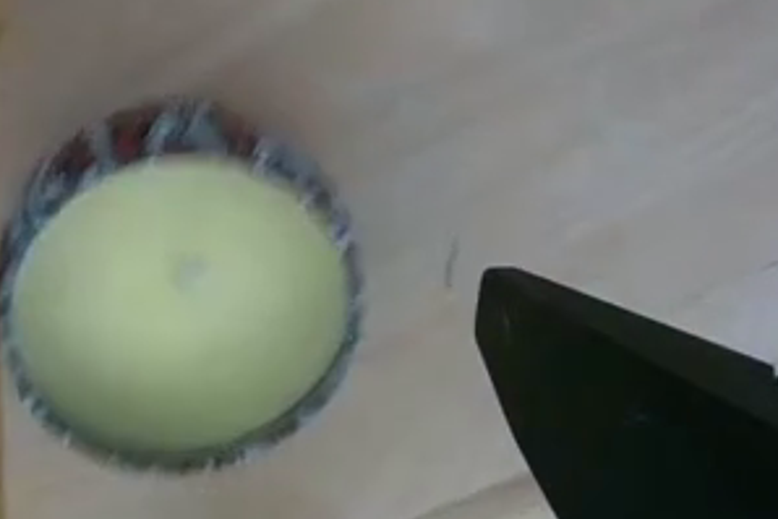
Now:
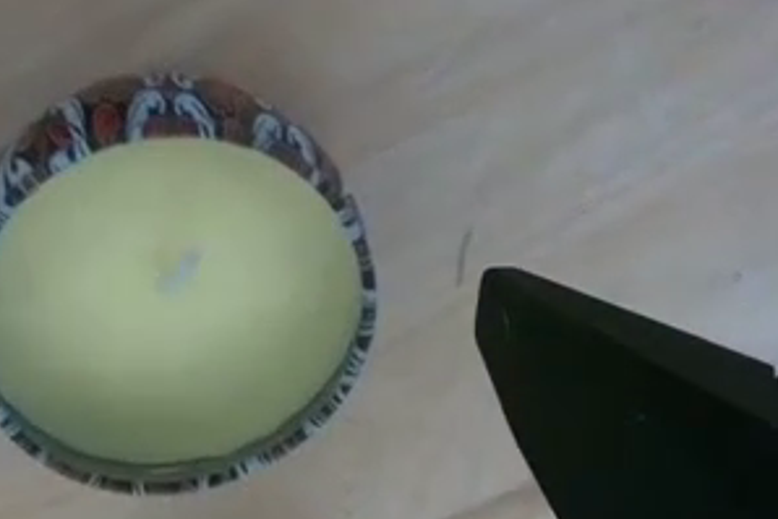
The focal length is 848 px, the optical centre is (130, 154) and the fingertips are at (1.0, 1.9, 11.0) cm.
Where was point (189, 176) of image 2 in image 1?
[198, 191]
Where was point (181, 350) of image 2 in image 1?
[191, 346]
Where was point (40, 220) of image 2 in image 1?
[71, 228]
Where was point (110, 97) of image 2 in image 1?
[135, 121]
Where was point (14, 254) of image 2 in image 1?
[47, 258]
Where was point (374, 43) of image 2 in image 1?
[367, 76]
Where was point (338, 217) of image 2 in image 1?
[328, 231]
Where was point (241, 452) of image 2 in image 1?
[243, 439]
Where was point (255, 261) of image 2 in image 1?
[255, 269]
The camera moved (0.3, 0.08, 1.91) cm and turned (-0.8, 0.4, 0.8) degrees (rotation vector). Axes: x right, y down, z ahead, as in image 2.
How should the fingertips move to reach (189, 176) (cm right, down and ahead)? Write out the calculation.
Match in image 1: (198, 191)
Lens distortion: small
Without the rotation = (198, 191) rotated by (0.8, -0.4, -0.8) degrees = (192, 178)
Disparity in x = 192 - 189 = 3 px, too small to triangulate
Depth by eye: about 11.4 cm
Right of the camera = (x - centre x) * depth / focal length = (189 - 130) * 11.4 / 848 = 0.8 cm
Down from the camera = (y - centre y) * depth / focal length = (176 - 154) * 11.4 / 848 = 0.3 cm
From the fingertips = (right, down, depth) - fingertips = (0.8, 0.3, 11.4) - (1.0, 1.9, 11.0) = (-0.2, -1.6, 0.4) cm
Between the fingers? maybe
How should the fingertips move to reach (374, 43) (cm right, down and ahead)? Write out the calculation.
Match in image 1: (367, 76)
Lens distortion: small
Without the rotation = (367, 76) rotated by (0.8, -0.4, -0.8) degrees = (360, 61)
Disparity in y = 61 - 43 = 18 px
Pixels from centre = 61 - 154 = -93 px
Depth = (focal length * move down - pixels from centre * move ahead) / disparity = (848 * 0.08 - (-93) * 1.91) / 18 = (67.84 - (-177.63)) / 18 = 245.47 / 18 = 13.6 cm
Right of the camera = (x - centre x) * depth / focal length = (374 - 130) * 13.6 / 848 = 3.9 cm
Down from the camera = (y - centre y) * depth / focal length = (43 - 154) * 13.6 / 848 = -1.8 cm
From the fingertips = (right, down, depth) - fingertips = (3.9, -1.8, 13.6) - (1.0, 1.9, 11.0) = (2.9, -3.7, 2.6) cm
Between the fingers? no
